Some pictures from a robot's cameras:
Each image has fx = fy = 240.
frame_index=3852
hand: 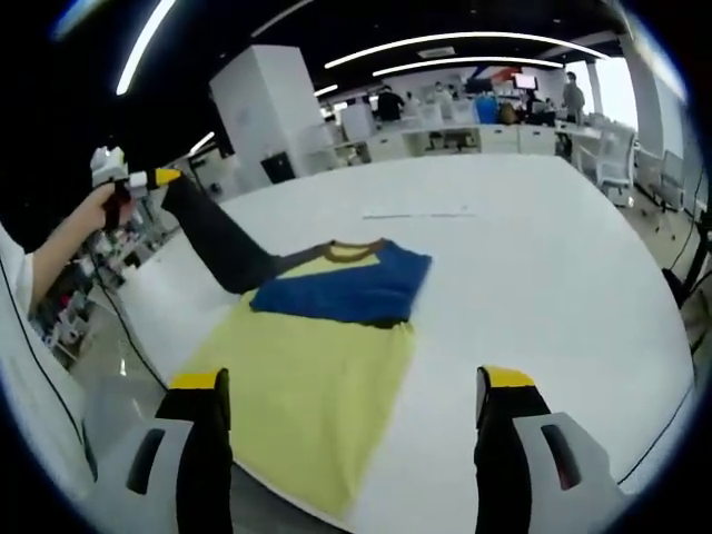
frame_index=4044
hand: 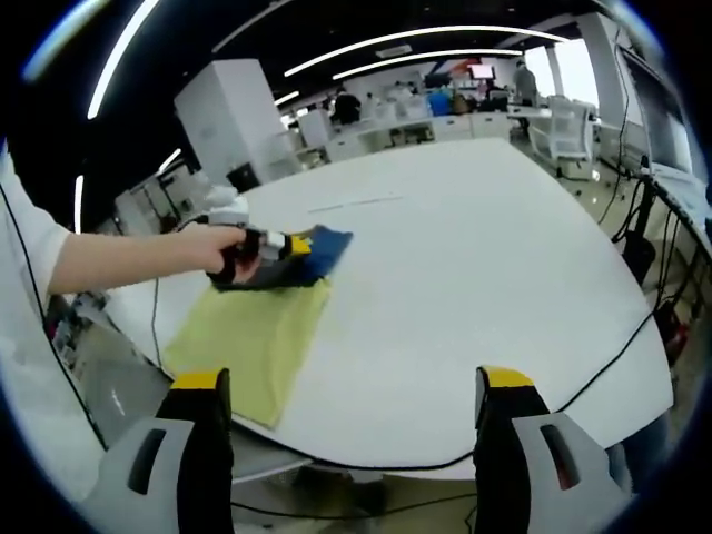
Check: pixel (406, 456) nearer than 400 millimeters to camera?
Yes
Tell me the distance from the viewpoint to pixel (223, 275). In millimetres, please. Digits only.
311
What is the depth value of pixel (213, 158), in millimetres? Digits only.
2735
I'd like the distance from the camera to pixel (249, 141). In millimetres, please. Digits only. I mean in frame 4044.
2557
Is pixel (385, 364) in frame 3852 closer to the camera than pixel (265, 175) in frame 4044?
Yes
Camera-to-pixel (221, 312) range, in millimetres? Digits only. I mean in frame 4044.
426
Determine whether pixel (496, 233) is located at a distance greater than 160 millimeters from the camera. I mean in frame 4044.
Yes
